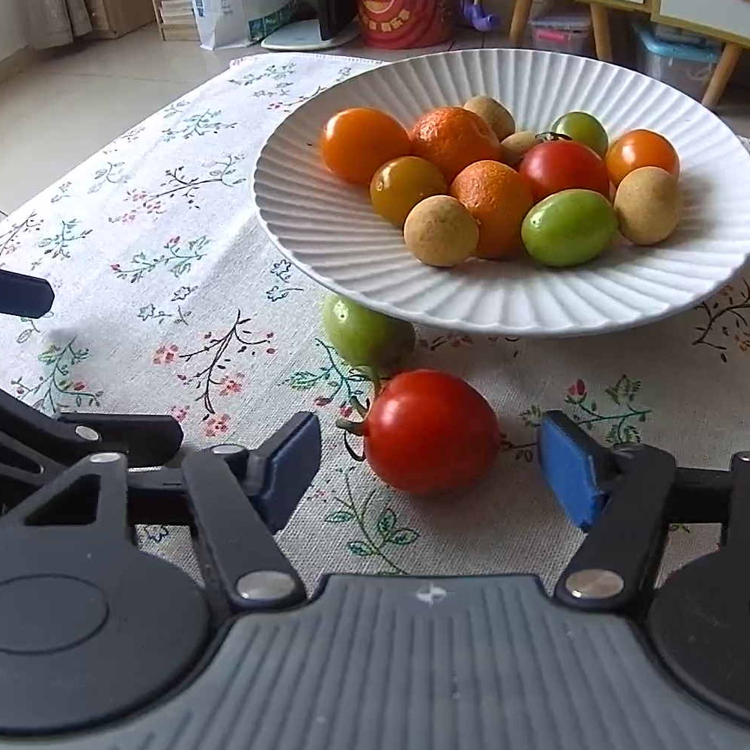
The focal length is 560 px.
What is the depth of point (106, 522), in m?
0.063
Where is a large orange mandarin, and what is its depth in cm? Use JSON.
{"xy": [447, 137], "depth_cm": 22.1}
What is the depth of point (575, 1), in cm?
104.2
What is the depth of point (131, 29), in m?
1.733
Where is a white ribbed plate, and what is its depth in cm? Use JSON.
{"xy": [322, 221], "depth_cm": 20.3}
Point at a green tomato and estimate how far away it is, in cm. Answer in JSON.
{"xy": [568, 228], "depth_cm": 18.6}
